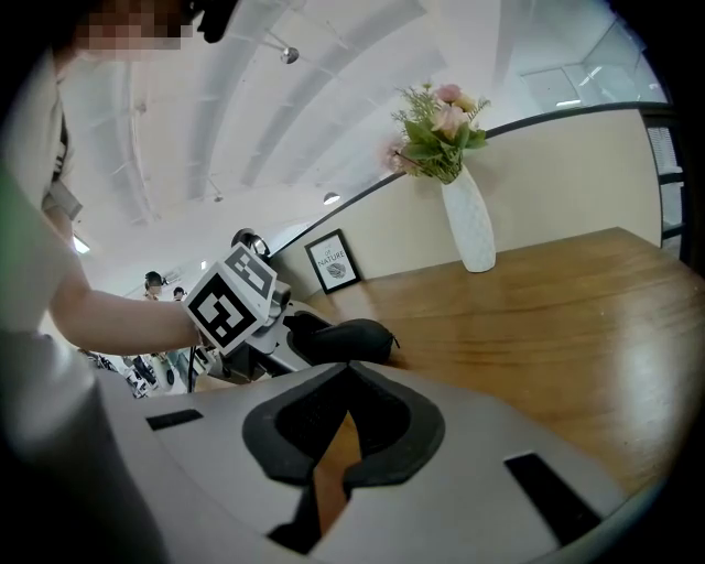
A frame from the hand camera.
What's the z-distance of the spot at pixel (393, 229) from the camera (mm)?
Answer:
464 mm
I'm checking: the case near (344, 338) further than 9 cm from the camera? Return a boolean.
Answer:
true
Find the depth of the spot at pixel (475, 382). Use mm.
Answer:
112 mm
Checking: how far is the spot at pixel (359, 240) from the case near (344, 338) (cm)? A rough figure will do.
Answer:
42 cm
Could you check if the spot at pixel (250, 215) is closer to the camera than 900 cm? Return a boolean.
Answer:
true
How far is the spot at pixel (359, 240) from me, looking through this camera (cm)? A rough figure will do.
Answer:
55 cm
